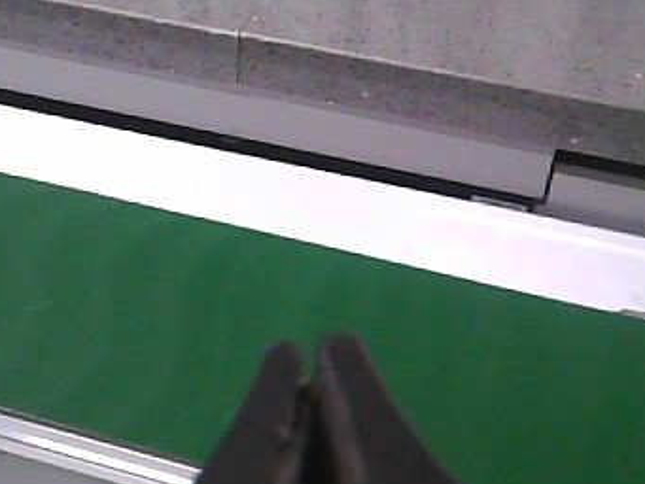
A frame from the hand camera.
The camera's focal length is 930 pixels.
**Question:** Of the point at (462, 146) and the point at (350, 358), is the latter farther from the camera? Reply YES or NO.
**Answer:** NO

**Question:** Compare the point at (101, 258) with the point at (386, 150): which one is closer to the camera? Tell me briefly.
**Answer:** Looks like the point at (101, 258).

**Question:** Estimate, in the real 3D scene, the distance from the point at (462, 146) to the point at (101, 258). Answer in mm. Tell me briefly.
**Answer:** Roughly 284 mm.

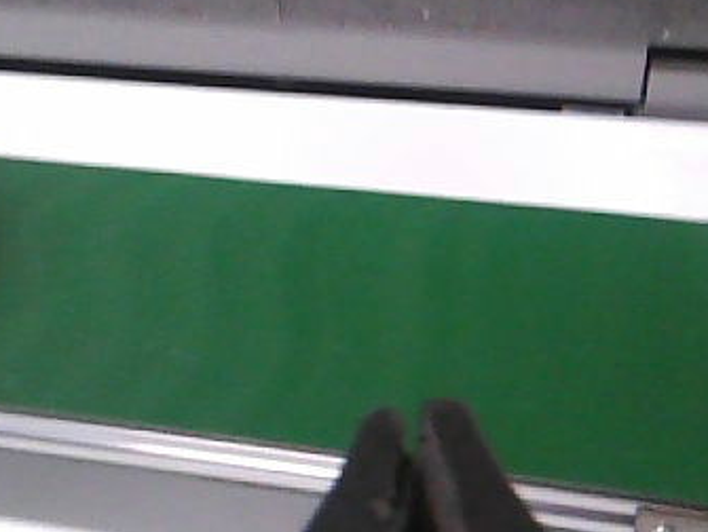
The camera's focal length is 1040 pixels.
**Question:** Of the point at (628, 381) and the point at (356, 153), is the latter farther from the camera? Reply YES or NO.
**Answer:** YES

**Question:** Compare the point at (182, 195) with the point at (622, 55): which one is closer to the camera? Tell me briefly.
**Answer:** Looks like the point at (182, 195).

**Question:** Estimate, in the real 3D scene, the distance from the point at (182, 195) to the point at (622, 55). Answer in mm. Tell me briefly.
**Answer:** Roughly 283 mm.

